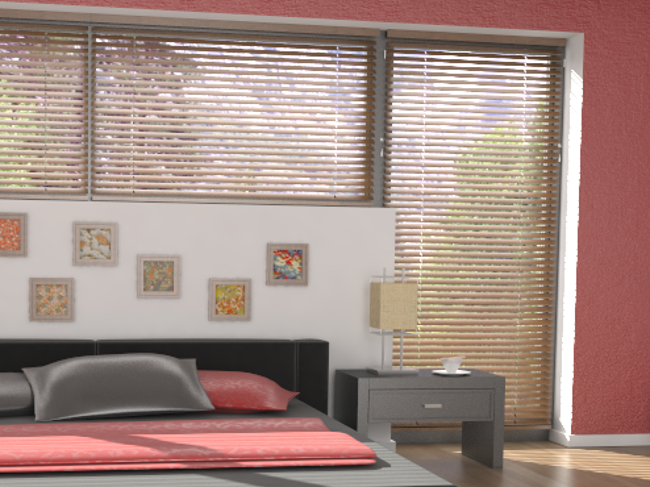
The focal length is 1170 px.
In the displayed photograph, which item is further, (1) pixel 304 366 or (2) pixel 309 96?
(2) pixel 309 96

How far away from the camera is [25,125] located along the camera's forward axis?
221 inches

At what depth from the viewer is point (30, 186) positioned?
5605 mm

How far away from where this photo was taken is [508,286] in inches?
243

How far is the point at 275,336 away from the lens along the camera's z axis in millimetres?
5551

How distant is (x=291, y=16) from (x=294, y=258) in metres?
1.16

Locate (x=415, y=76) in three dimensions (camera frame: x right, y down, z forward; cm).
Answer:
(46, -84, 609)

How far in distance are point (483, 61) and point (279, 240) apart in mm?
1483

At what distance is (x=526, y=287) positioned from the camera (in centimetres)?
618

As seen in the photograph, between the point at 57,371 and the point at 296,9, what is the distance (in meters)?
2.16

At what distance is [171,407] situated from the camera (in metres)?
4.58

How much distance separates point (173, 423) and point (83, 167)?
1867 mm

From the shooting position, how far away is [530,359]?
619cm

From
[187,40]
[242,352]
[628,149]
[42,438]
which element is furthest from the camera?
[628,149]

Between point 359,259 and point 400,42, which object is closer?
point 359,259

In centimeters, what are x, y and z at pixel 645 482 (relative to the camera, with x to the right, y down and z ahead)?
(139, 104, 509)

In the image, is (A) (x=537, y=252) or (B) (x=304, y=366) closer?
(B) (x=304, y=366)

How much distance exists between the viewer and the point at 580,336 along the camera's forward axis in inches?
238

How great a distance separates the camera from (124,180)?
5717mm

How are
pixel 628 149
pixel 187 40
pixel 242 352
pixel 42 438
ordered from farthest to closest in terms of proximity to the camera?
pixel 628 149 → pixel 187 40 → pixel 242 352 → pixel 42 438

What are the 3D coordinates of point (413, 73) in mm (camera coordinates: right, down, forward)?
(444, -855, 6025)

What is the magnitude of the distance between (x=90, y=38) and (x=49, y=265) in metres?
1.15

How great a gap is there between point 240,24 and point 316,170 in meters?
0.80
